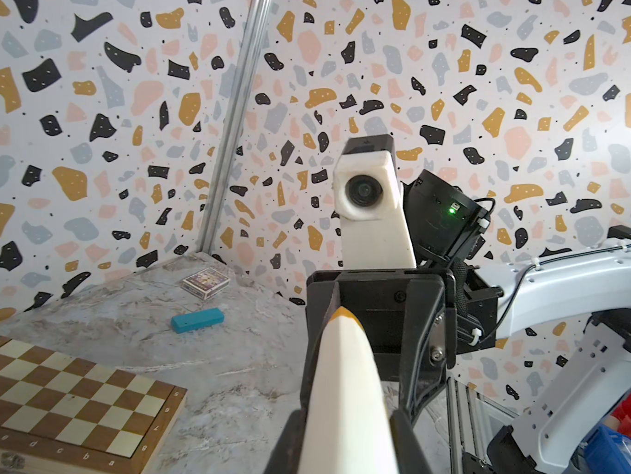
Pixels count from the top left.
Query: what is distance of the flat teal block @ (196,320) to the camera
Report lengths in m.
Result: 0.602 meters
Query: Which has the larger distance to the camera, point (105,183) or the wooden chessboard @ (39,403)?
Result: point (105,183)
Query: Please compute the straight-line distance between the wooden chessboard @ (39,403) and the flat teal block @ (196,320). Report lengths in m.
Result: 0.240 meters
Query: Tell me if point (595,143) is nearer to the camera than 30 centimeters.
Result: no
